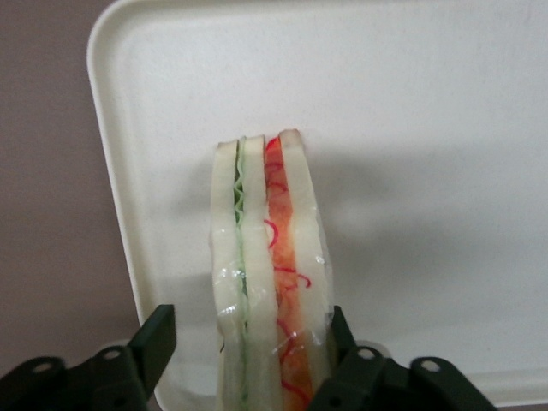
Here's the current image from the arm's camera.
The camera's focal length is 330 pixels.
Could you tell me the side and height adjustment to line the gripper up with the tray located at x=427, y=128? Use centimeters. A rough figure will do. 10 cm right and 9 cm up, then it's aligned.
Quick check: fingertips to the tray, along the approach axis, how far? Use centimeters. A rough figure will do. About 4 cm, forward only.
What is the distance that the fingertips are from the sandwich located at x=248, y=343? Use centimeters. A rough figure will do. Roughly 4 cm.
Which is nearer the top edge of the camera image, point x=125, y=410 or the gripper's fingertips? The gripper's fingertips are nearer the top of the camera image than point x=125, y=410.
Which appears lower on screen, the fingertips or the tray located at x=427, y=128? The fingertips are lower in the image.
